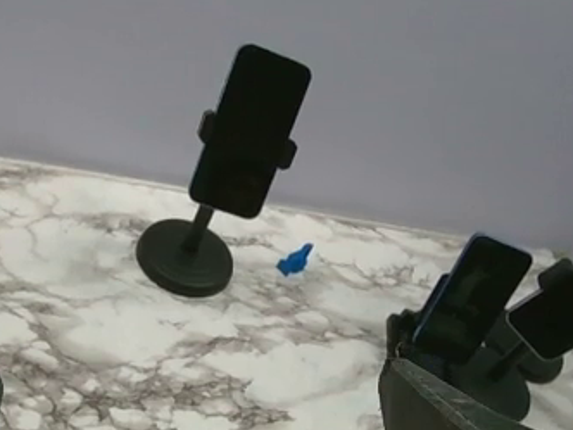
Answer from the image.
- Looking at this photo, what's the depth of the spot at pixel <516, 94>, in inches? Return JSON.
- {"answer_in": 36}
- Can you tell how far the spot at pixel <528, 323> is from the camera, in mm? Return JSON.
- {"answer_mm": 694}
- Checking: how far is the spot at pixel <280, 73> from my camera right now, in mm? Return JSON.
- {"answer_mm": 598}
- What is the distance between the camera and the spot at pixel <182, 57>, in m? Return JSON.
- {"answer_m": 0.76}
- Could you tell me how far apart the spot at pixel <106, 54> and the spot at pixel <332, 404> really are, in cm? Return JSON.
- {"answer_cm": 44}
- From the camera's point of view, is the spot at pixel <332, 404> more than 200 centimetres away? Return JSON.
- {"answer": false}
